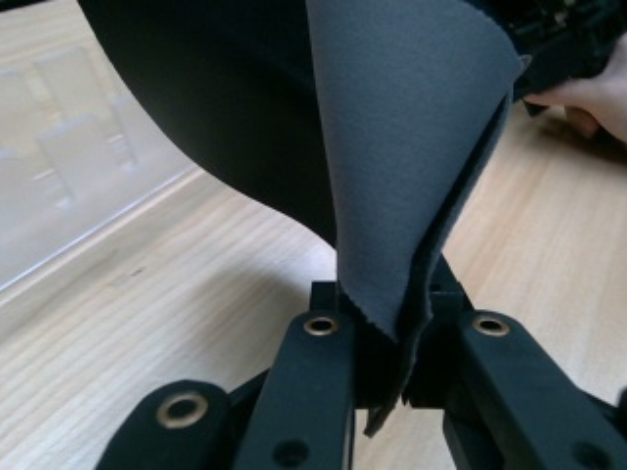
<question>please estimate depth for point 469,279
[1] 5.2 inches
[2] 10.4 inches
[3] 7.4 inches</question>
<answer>[2] 10.4 inches</answer>
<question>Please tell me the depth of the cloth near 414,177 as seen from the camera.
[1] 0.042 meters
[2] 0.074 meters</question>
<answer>[2] 0.074 meters</answer>
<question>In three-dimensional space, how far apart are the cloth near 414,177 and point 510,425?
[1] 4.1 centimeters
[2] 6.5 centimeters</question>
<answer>[1] 4.1 centimeters</answer>
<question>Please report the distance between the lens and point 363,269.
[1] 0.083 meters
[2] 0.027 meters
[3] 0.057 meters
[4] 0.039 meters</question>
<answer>[1] 0.083 meters</answer>
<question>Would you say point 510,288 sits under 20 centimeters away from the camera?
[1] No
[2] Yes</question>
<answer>[1] No</answer>
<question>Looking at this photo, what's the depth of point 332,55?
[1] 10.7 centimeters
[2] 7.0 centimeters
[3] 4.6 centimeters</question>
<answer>[2] 7.0 centimeters</answer>
